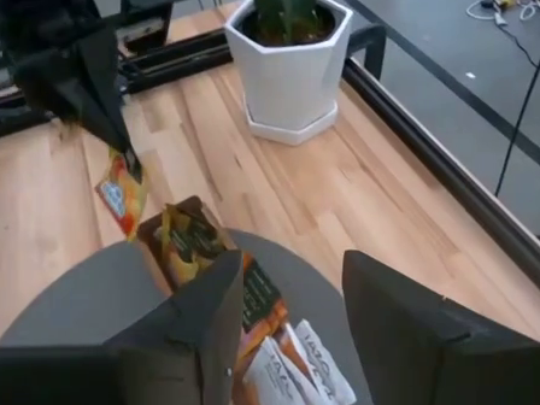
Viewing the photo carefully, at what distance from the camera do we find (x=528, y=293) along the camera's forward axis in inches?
14.85

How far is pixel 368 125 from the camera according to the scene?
0.524 meters

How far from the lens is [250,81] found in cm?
45.6

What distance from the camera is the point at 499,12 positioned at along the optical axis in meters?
2.153

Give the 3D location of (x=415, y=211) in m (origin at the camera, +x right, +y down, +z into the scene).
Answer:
(0.162, 0.010, 0.439)

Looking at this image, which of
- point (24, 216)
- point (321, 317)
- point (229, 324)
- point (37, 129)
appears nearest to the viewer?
point (229, 324)

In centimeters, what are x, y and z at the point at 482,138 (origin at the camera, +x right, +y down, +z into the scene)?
(87.3, -26.5, 161.7)

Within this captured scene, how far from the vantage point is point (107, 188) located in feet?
0.953

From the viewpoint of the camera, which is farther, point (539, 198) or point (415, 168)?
point (539, 198)

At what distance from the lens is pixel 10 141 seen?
1.815 feet

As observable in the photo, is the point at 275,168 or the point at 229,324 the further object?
the point at 275,168

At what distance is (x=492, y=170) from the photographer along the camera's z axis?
151.1 cm

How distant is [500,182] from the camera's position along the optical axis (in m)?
1.405

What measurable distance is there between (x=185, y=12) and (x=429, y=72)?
4.730ft

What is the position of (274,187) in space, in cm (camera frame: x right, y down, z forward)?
(0.5, -1.8, 47.3)

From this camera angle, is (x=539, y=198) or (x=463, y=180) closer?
(x=463, y=180)

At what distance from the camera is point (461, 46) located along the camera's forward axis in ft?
6.563

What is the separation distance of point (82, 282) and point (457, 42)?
2.190 m

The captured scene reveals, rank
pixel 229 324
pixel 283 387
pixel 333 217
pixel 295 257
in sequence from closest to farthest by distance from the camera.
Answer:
pixel 229 324
pixel 283 387
pixel 295 257
pixel 333 217

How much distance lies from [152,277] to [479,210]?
13.98 inches

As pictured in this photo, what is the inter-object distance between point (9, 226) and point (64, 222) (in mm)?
71

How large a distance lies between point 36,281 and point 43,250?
0.039 meters

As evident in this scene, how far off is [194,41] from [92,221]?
349 millimetres
